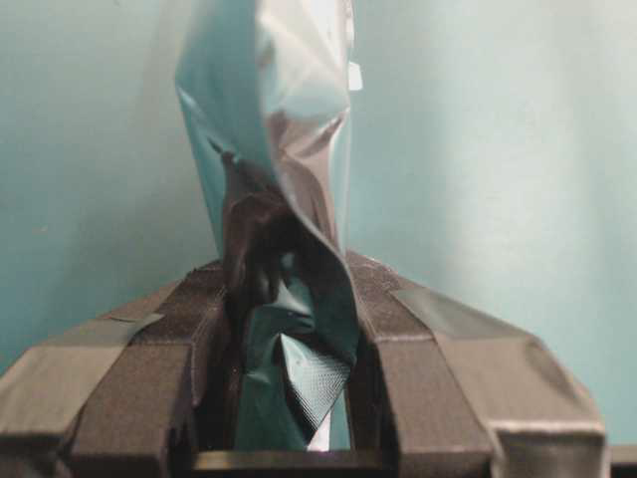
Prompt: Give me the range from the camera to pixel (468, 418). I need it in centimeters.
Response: Approx. 7.5 centimeters.

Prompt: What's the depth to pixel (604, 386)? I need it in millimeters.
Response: Approx. 156 millimeters.

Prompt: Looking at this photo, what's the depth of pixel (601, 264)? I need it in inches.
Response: Approx. 6.5 inches.

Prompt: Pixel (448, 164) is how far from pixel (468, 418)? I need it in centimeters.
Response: Approx. 10.7 centimeters.

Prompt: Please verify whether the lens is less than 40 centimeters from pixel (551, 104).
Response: Yes.

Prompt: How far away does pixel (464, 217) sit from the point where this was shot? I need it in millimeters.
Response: Approx. 168 millimeters.

